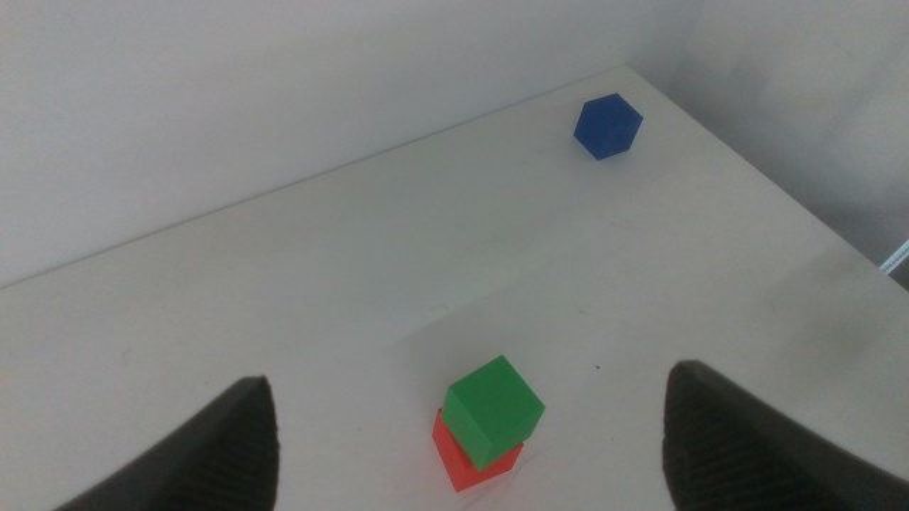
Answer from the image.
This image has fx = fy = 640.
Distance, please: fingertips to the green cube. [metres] 0.325
